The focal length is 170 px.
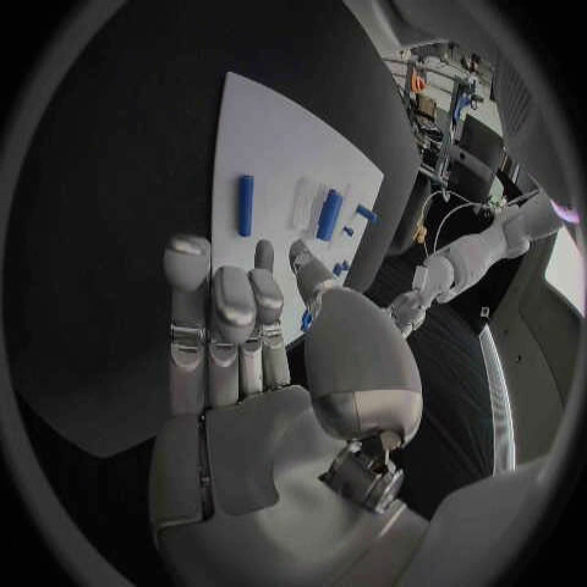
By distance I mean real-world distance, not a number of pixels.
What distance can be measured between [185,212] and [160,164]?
0.042 meters

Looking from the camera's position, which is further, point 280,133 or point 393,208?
point 393,208

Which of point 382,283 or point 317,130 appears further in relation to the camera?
point 382,283

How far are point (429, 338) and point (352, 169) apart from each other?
188.5 centimetres

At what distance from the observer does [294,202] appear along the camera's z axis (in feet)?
0.657

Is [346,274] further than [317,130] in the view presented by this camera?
Yes

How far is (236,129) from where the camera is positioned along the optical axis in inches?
4.44

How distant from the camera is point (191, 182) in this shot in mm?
117

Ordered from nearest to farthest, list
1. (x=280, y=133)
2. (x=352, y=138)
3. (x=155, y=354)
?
(x=280, y=133)
(x=155, y=354)
(x=352, y=138)

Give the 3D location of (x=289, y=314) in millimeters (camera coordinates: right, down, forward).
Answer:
(2, 37, 339)

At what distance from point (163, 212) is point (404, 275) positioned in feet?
9.106

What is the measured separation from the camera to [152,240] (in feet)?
0.382

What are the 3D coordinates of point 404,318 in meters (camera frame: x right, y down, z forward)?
(0.273, 0.049, 0.330)

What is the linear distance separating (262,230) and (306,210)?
72 millimetres

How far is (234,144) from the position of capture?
120 millimetres

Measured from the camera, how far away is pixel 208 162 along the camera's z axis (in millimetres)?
118

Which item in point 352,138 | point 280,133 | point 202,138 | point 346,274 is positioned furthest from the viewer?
point 346,274

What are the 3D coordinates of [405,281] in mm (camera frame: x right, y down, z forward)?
(1691, -126, 2022)

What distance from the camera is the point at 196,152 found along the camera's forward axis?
106mm

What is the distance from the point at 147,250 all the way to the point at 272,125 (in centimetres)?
15.3

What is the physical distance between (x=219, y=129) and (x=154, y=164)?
2.28 inches

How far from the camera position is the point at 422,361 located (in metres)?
1.125

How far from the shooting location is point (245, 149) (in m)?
0.128
